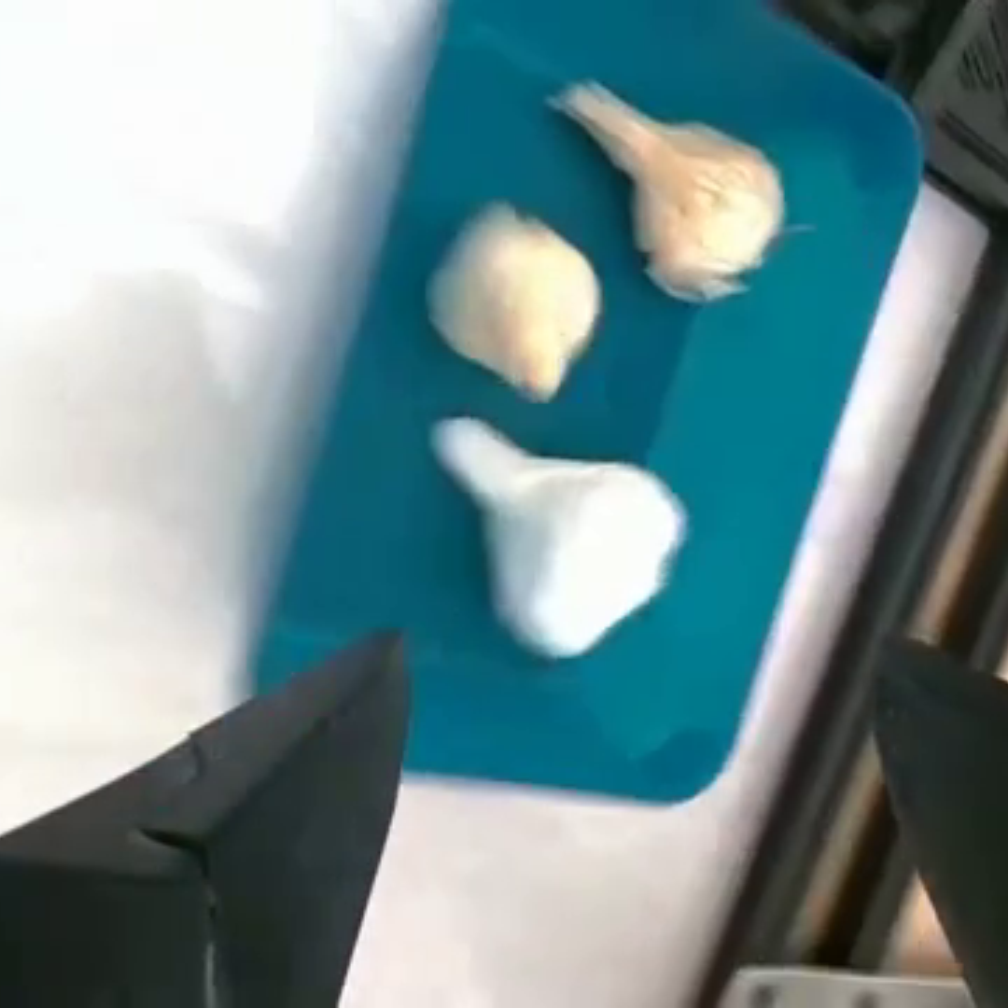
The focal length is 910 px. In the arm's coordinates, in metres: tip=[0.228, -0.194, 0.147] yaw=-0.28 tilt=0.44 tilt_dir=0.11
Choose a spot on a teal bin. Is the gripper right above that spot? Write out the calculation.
Teal bin: at (707, 390)
Spot straight below the gripper: (371, 471)
Error right in the image ~ 0.099 m
Error up in the image ~ 0.021 m
Image right, in the arm's axes = (cos(yaw), sin(yaw)) = (cos(-0.28), sin(-0.28)) = (0.961, -0.276)
Image up, in the arm's axes = (-sin(yaw), cos(yaw)) = (0.276, 0.961)
Move = error right * image right + error up * image up = 0.099 * (0.961, -0.276) + 0.021 * (0.276, 0.961) = (0.101, -0.007) m
Target = tip + move = (0.228, -0.194) + (0.101, -0.007) = (0.329, -0.201) m
Distance to move = sqrt(0.101**2 + (-0.007)**2) = 0.101 m
Lined up (within 0.02 m)? 0.101 >= 0.02, so no
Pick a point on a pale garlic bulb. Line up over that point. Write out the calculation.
Pale garlic bulb: at (707, 177)
Spot straight below the gripper: (371, 471)
Error right in the image ~ 0.082 m
Error up in the image ~ 0.078 m
Image right, in the arm's axes = (cos(yaw), sin(yaw)) = (cos(-0.28), sin(-0.28)) = (0.961, -0.276)
Image up, in the arm's axes = (-sin(yaw), cos(yaw)) = (0.276, 0.961)
Move = error right * image right + error up * image up = 0.082 * (0.961, -0.276) + 0.078 * (0.276, 0.961) = (0.100, 0.052) m
Target = tip + move = (0.228, -0.194) + (0.100, 0.052) = (0.328, -0.142) m
Distance to move = sqrt(0.100**2 + 0.052**2) = 0.113 m
Lined up already (within 0.02 m)? 0.113 >= 0.02, so no
